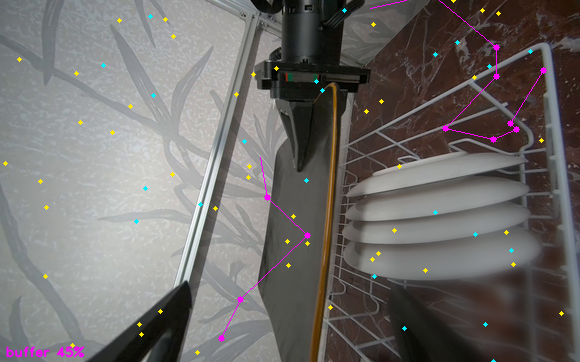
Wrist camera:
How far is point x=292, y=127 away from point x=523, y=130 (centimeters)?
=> 30.9 centimetres
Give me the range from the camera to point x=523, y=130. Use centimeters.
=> 26.5 centimetres
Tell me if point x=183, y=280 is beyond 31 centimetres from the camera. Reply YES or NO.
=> YES
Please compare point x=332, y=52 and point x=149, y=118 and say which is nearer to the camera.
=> point x=332, y=52
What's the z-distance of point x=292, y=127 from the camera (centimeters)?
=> 19.8 centimetres
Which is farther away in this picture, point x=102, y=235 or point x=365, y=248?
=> point x=102, y=235
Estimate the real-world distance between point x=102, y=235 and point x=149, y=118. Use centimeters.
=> 28.0 centimetres
